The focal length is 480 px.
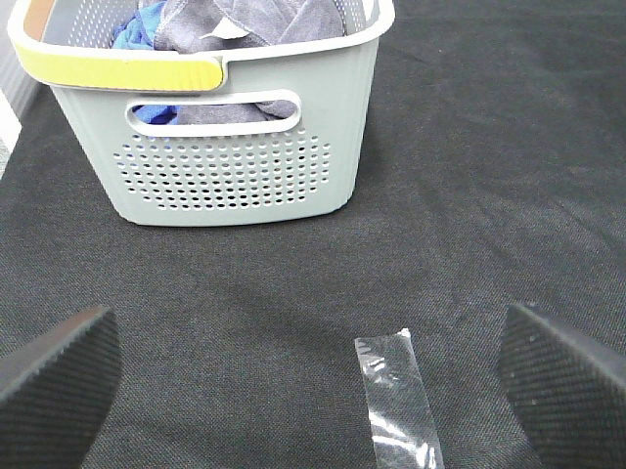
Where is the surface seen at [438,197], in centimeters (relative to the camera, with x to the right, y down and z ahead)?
(12.7, -1.5, 48.3)

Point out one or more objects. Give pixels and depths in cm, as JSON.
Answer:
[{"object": "blue cloth", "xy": [138, 23], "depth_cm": 51.0}]

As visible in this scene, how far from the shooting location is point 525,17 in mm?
706

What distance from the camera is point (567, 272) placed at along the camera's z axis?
1.404ft

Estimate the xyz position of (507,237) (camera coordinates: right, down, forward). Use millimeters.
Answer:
(182, 23, 451)

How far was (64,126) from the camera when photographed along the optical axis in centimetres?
55.2

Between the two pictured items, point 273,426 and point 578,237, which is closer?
point 273,426

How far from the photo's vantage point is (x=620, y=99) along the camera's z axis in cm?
58.3

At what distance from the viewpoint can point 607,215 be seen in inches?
18.47

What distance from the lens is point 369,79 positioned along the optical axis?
352mm

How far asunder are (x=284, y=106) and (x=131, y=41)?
0.227 meters

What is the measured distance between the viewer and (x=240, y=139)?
368 millimetres

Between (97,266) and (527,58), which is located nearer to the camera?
(97,266)

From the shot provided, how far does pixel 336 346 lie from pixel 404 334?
5.6 centimetres

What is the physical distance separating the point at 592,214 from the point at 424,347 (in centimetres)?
22.6

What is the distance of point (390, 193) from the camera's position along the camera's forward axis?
0.487 metres

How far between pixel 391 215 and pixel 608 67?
0.389 m

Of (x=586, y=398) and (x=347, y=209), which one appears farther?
(x=347, y=209)
